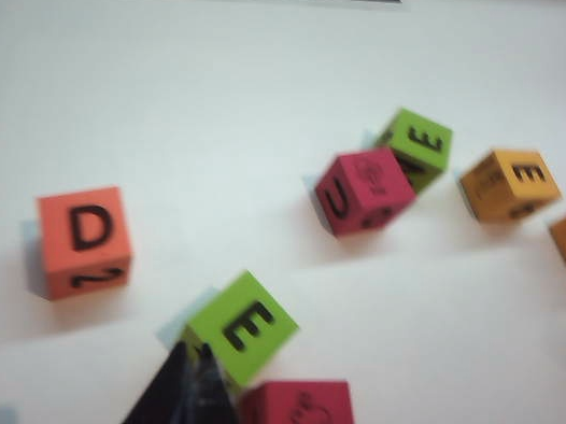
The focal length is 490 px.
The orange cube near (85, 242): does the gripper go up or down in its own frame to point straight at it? down
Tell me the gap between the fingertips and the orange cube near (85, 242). 21.6 centimetres
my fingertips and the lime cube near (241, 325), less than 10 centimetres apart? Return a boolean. false
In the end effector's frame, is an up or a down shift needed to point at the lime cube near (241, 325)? down
